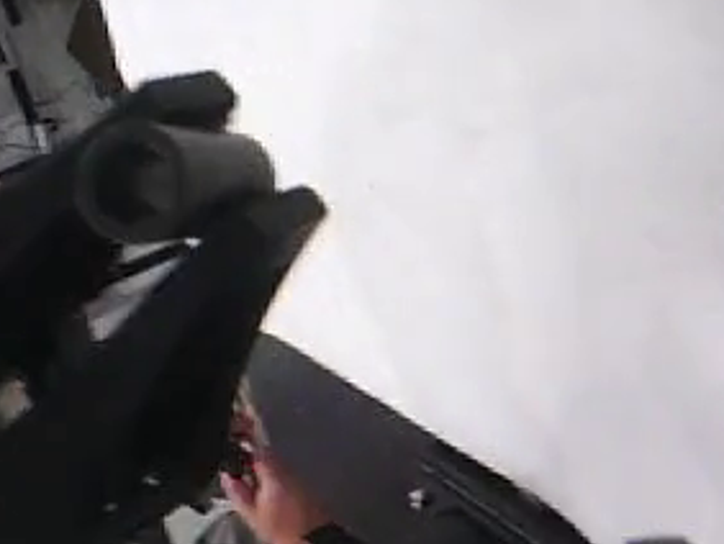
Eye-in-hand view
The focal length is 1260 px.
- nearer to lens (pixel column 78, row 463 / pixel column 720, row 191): pixel column 78, row 463
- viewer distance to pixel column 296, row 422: 682 mm
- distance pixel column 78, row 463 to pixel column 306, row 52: 282 mm
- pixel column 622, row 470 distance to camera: 381 mm
